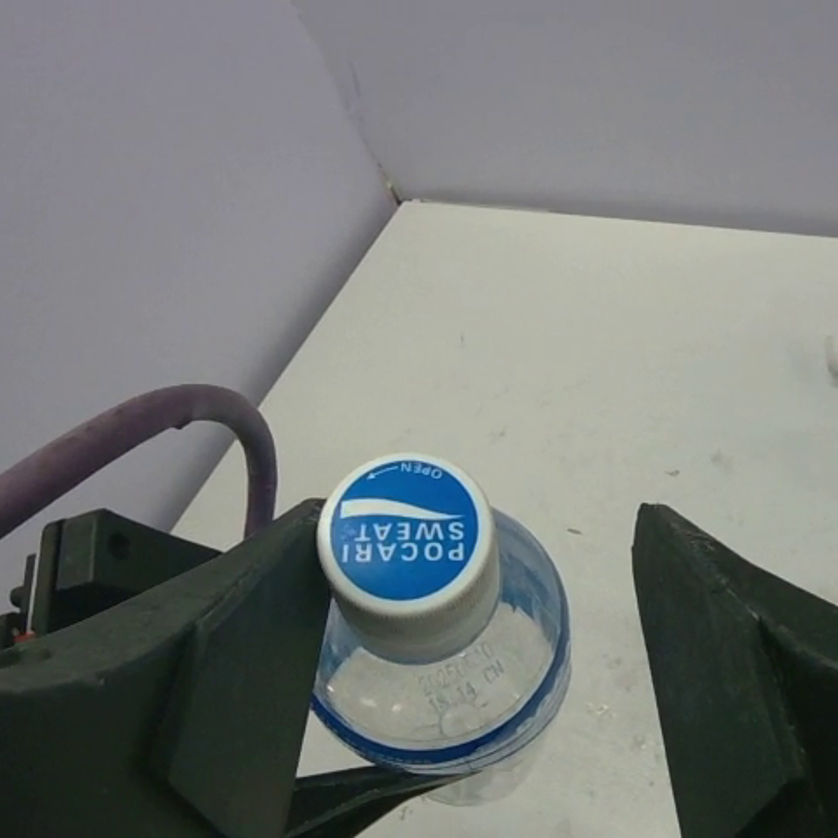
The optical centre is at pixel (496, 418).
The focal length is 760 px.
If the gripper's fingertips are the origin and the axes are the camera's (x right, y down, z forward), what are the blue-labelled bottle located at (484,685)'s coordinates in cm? [0.0, 3.8, 1.0]
